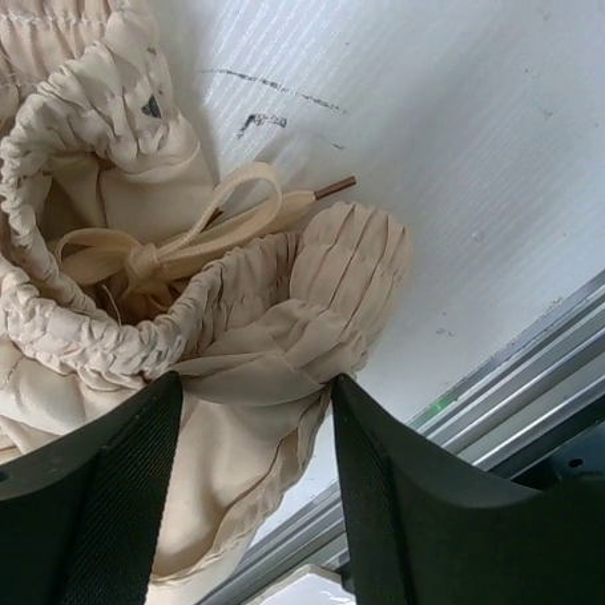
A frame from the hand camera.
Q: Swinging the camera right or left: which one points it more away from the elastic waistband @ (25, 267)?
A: Right
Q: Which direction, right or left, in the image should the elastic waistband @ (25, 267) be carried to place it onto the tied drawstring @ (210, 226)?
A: Right
